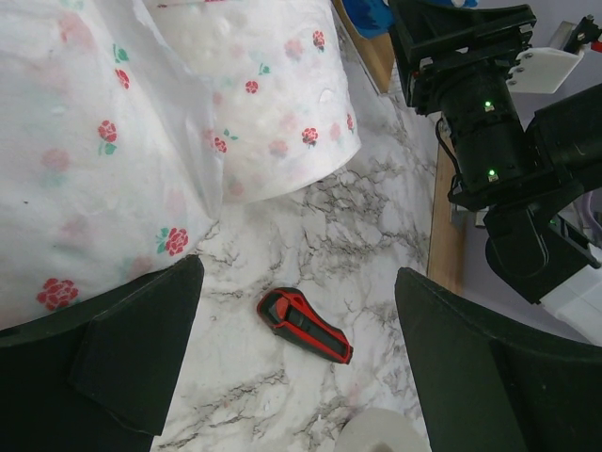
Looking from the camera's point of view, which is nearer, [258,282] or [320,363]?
[258,282]

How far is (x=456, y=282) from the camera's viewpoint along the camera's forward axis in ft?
2.64

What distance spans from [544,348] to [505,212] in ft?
0.84

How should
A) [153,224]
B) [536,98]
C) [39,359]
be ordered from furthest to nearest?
[536,98] > [153,224] > [39,359]

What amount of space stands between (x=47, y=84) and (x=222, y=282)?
200 mm

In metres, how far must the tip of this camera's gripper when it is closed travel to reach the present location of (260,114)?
0.08

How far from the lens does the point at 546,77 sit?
1.097ft

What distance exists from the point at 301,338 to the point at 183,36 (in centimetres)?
24.9

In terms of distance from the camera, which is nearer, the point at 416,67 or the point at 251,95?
the point at 251,95

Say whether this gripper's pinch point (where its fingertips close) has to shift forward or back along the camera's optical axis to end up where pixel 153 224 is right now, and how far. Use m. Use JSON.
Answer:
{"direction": "back", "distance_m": 0.038}

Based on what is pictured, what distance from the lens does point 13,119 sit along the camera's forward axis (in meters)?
0.08

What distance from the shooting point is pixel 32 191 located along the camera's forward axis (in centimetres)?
8.6

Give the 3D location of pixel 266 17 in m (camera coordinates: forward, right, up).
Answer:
(0.164, -0.017, 0.096)

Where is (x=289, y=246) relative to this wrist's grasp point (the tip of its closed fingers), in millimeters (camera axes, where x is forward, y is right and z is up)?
(188, -7, 4)

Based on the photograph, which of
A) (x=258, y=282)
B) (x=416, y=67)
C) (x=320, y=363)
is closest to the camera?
(x=258, y=282)

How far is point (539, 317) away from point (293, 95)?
781 mm

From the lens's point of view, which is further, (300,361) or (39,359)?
(300,361)

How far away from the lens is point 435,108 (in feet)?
1.21

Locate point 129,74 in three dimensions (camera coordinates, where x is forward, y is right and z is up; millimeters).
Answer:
(104, -50, 44)

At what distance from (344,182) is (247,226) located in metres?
0.16

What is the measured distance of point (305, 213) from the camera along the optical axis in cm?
35.6

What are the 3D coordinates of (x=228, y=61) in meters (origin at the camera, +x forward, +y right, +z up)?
(0.167, -0.034, 0.077)

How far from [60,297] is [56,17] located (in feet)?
0.23

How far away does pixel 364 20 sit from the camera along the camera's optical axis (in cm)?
37.4

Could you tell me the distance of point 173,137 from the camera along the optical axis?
117 millimetres

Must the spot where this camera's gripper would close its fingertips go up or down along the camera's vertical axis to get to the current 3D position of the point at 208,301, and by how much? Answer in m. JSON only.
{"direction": "down", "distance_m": 0.032}

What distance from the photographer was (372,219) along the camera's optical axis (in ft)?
1.57
